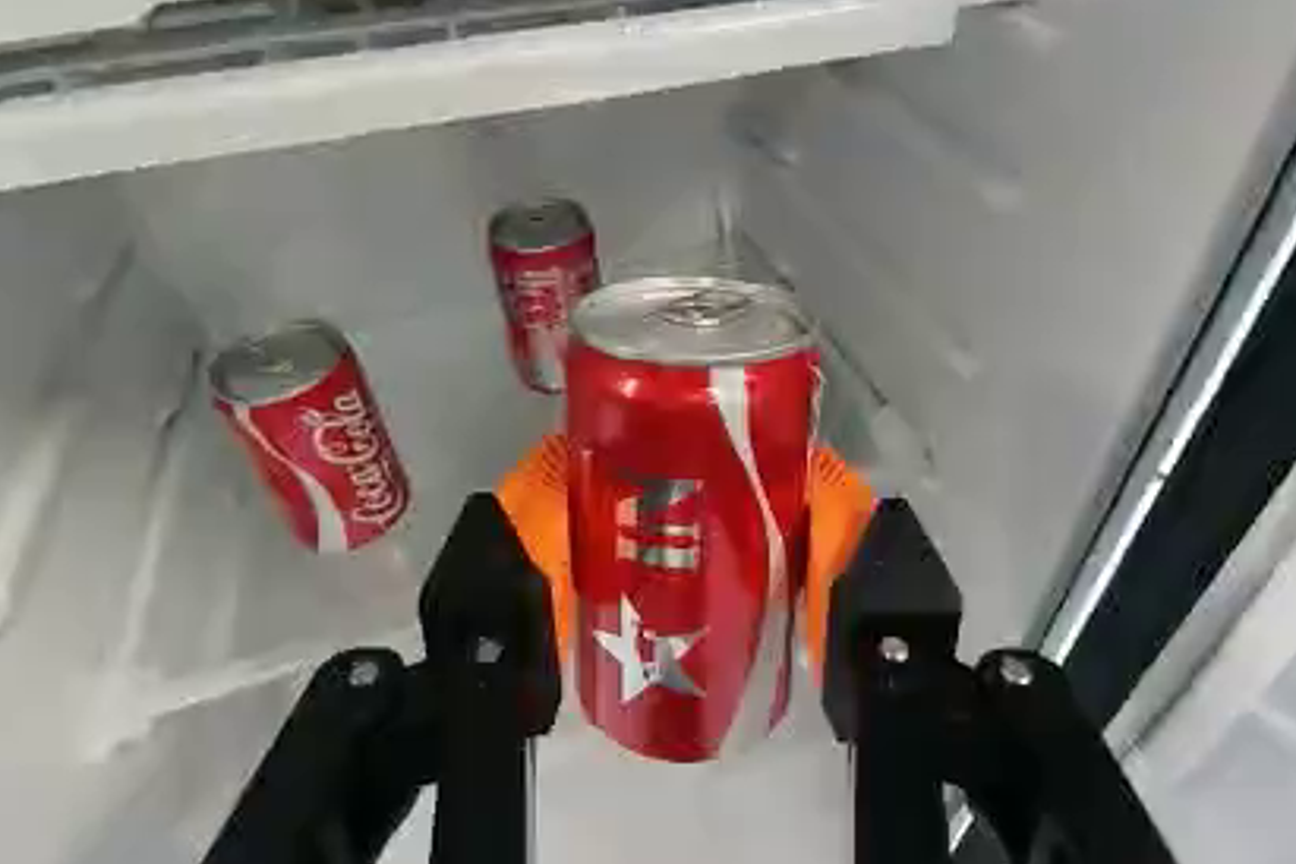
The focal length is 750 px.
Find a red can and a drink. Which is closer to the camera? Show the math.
Red can: pixel (294, 389), depth ≈ 30.8 cm
Drink: pixel (537, 244), depth ≈ 39.0 cm
Depths: 30.8 < 39.0
Closer to the camera: red can
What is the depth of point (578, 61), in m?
0.20
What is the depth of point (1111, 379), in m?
0.27
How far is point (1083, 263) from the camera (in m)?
0.27
